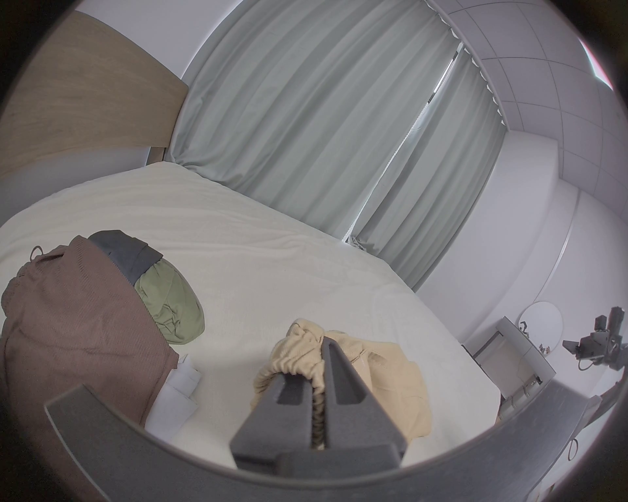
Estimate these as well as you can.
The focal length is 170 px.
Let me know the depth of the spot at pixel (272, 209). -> I'd say 1095 mm.
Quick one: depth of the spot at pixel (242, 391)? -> Around 178 mm.
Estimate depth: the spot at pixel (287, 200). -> Depth: 1144 mm.
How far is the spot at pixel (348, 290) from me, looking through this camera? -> The depth is 641 mm.
